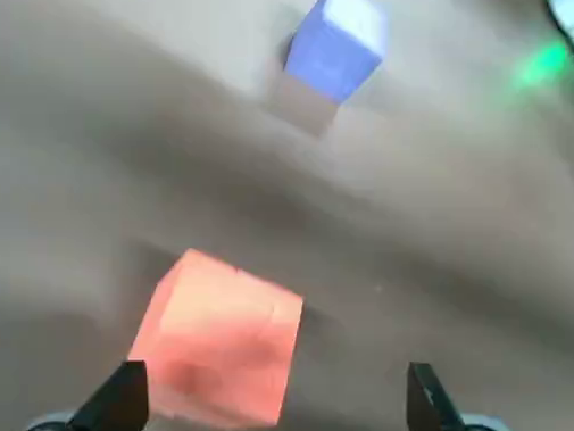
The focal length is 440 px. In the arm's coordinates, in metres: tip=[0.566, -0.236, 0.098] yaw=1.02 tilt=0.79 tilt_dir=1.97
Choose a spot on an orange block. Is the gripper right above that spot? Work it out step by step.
Orange block: pixel (222, 333)
Where the gripper would land: (237, 384)
Error right in the picture ≈ -0.009 m
Error up in the picture ≈ 0.020 m
Picture right, in the arm's axes = (cos(yaw), sin(yaw)) = (cos(1.02), sin(1.02)) = (0.523, 0.852)
Picture up, in the arm's axes = (-sin(yaw), cos(yaw)) = (-0.852, 0.523)
Move = error right × picture right + error up × picture up = -0.009 × (0.523, 0.852) + 0.020 × (-0.852, 0.523) = (-0.022, 0.003) m
Goal = tip + move = (0.566, -0.236) + (-0.022, 0.003) = (0.544, -0.233) m
Length of the move = √((-0.022)² + 0.003²) = 0.022 m
Lined up (within 0.02 m)? 0.022 ≥ 0.02, so no
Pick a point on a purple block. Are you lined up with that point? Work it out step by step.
Purple block: pixel (337, 41)
Where the gripper would land: (237, 384)
Error right in the picture ≈ 0.061 m
Error up in the picture ≈ 0.252 m
Picture right, in the arm's axes = (cos(yaw), sin(yaw)) = (cos(1.02), sin(1.02)) = (0.523, 0.852)
Picture up, in the arm's axes = (-sin(yaw), cos(yaw)) = (-0.852, 0.523)
Move = error right × picture right + error up × picture up = 0.061 × (0.523, 0.852) + 0.252 × (-0.852, 0.523) = (-0.183, 0.184) m
Goal = tip + move = (0.566, -0.236) + (-0.183, 0.184) = (0.383, -0.052) m
Length of the move = √((-0.183)² + 0.184²) = 0.260 m
Lined up (within 0.02 m)? 0.260 ≥ 0.02, so no
